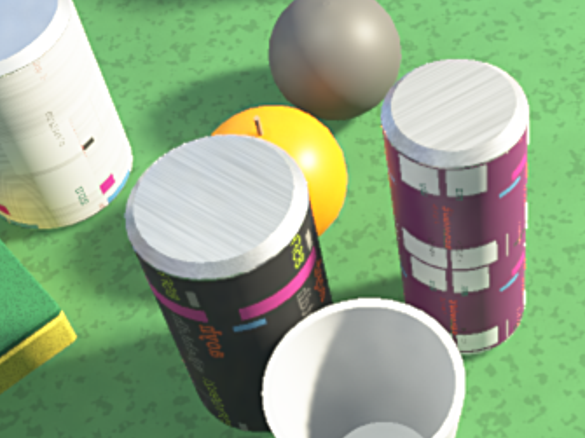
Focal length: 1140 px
How far from the camera would you say the can @ (20,95) is, in cm? Roughly is fine. Digits only.
Answer: 50
distance camera the cup @ (369,409)
Measure in cm. Roughly is fine. Digits only.
Answer: 47
Which object, the spot at pixel (327,16) or the spot at pixel (213,267), has more distance to the camera?
Answer: spot at pixel (327,16)
